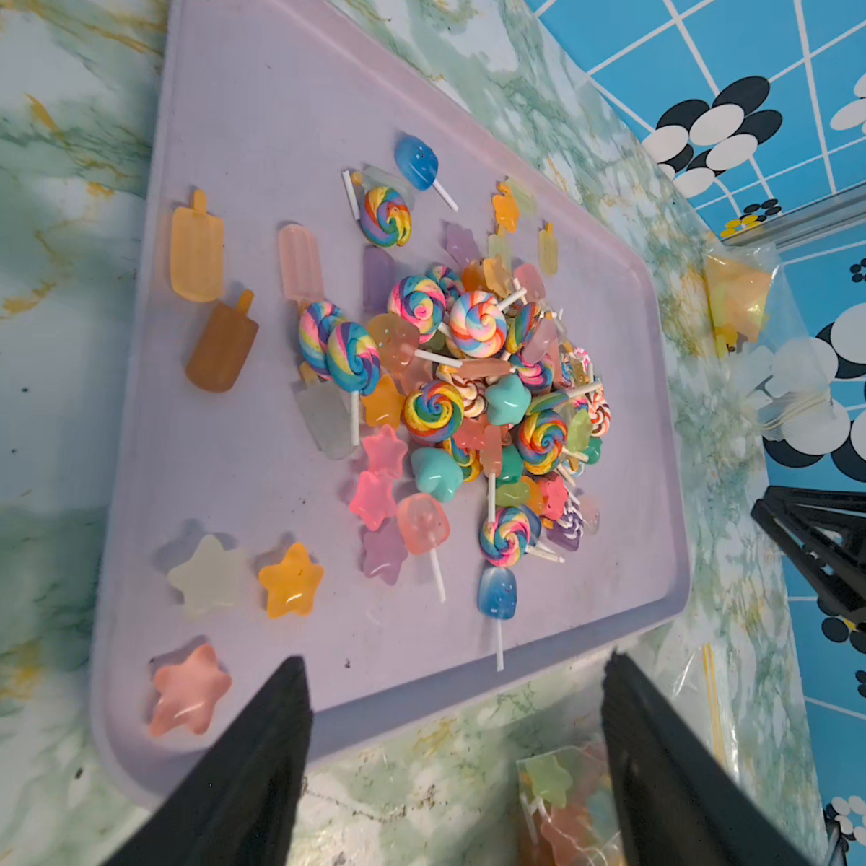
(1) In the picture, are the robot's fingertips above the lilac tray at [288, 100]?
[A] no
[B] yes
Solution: A
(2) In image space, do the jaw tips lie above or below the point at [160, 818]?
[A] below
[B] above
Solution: B
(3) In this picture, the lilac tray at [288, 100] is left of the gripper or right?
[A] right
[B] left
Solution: B
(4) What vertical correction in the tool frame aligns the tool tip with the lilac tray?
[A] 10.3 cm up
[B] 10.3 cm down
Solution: A
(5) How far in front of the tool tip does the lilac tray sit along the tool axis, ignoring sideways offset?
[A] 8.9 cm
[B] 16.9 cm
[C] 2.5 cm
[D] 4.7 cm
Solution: B
